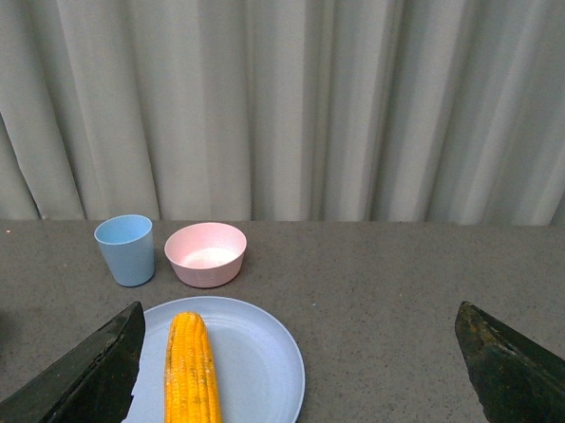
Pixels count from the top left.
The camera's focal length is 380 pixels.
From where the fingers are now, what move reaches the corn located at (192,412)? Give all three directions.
left: 0.068 meters, down: 0.229 meters, forward: 0.123 meters
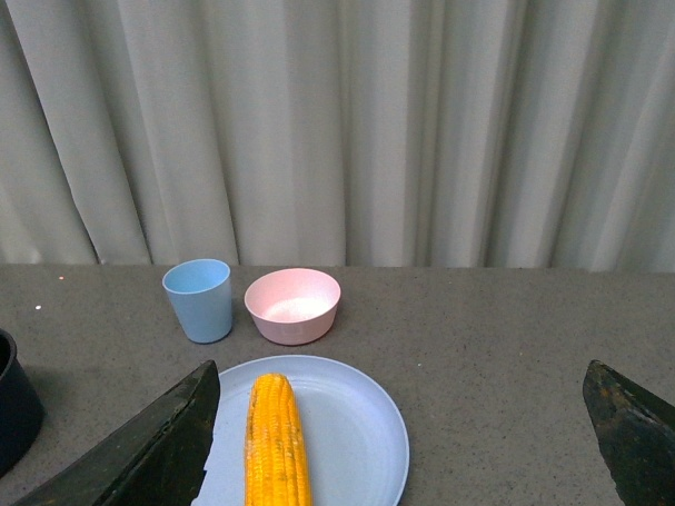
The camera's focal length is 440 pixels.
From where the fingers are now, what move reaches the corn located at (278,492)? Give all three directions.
left: 0.065 meters, down: 0.229 meters, forward: 0.121 meters
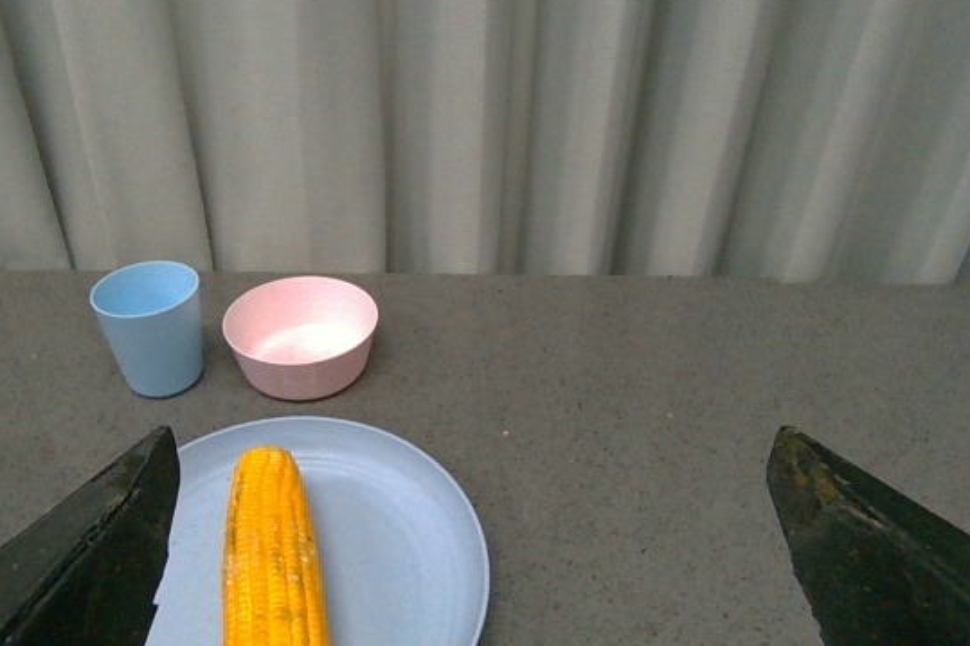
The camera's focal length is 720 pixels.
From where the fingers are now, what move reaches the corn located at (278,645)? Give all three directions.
left: 0.063 meters, down: 0.228 meters, forward: 0.118 meters
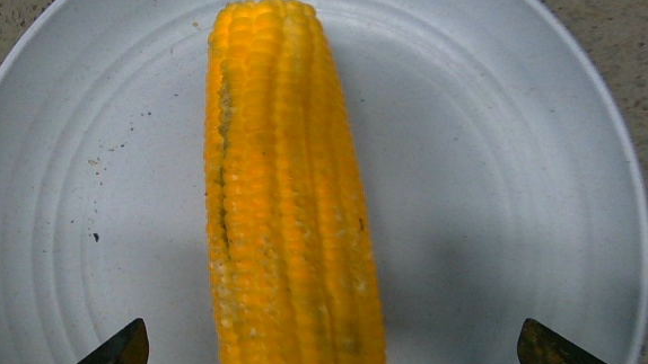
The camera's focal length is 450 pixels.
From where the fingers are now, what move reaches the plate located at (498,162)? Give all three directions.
right: 0.069 meters, up: 0.009 meters, forward: 0.078 meters
